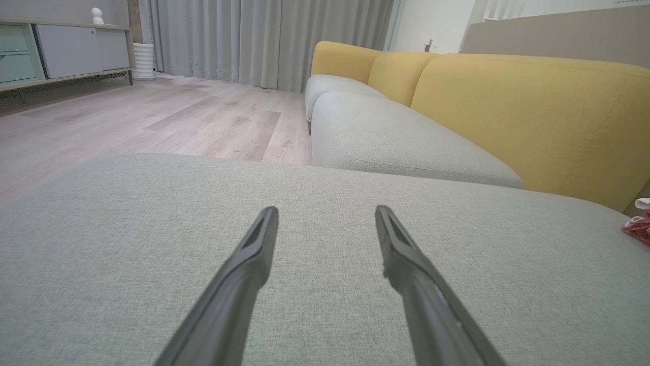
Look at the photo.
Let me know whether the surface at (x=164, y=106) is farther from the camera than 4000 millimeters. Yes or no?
no
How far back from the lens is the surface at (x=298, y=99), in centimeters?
approximately 298.2 centimeters
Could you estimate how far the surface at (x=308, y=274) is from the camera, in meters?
approximately 0.207 meters
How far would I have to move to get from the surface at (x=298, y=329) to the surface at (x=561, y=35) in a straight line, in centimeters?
approximately 145.4 centimeters
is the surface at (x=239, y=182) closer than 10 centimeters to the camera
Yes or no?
no
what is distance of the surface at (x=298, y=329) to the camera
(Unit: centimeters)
approximately 16.7 centimeters
